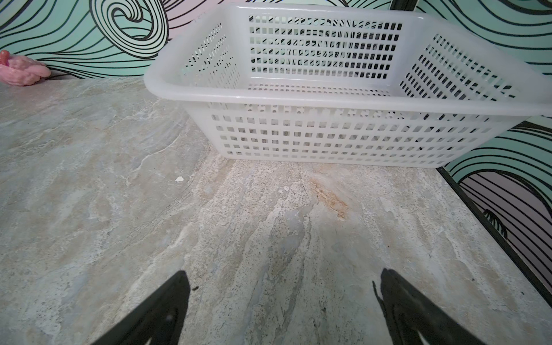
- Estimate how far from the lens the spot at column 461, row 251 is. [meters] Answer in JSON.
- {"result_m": 0.183}
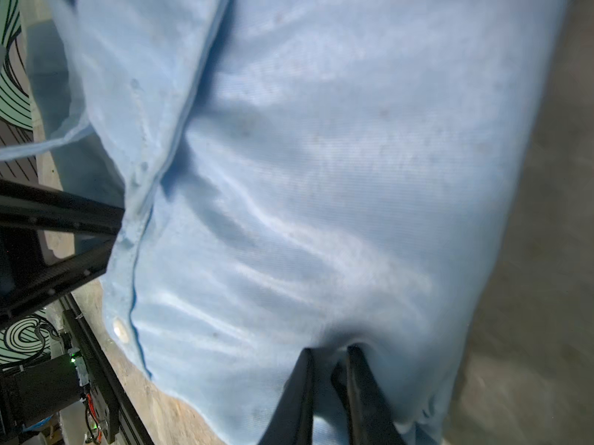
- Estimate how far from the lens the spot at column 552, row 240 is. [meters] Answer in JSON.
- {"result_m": 0.055}
